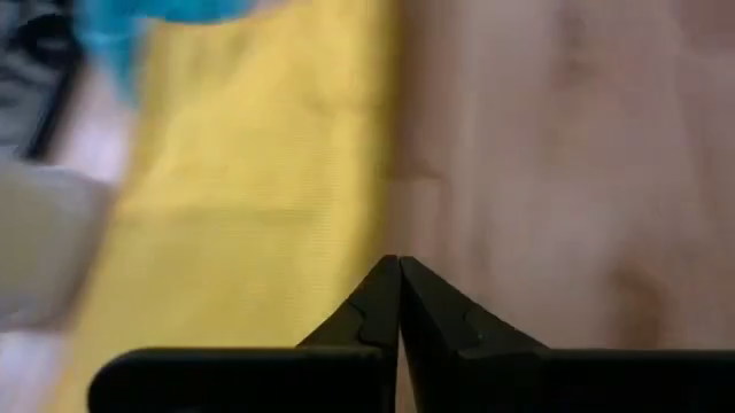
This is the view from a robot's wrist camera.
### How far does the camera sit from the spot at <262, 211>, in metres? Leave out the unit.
0.201

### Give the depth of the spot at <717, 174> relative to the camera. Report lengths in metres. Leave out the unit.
0.127

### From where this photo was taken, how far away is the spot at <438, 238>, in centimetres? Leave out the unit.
16.4

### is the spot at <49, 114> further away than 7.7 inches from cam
yep

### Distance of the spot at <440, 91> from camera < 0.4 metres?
yep

